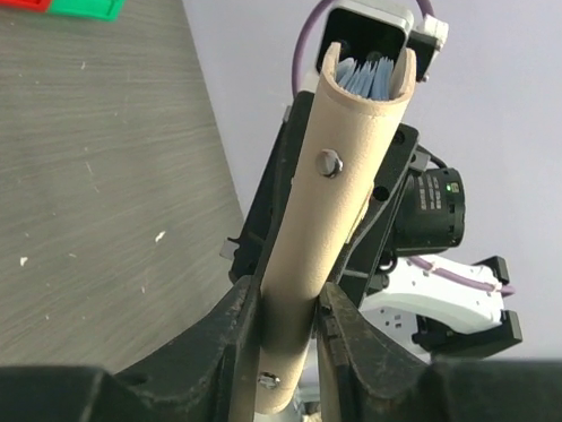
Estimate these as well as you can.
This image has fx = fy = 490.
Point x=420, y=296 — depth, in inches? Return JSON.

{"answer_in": 17.0}

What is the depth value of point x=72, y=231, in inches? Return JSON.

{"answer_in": 21.9}

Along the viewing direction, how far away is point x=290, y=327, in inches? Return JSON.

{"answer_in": 5.2}

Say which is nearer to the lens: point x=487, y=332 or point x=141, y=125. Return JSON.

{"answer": "point x=487, y=332"}

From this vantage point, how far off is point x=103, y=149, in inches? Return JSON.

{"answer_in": 24.9}

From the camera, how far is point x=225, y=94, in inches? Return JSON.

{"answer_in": 37.6}

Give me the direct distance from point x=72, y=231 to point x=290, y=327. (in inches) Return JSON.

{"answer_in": 19.1}

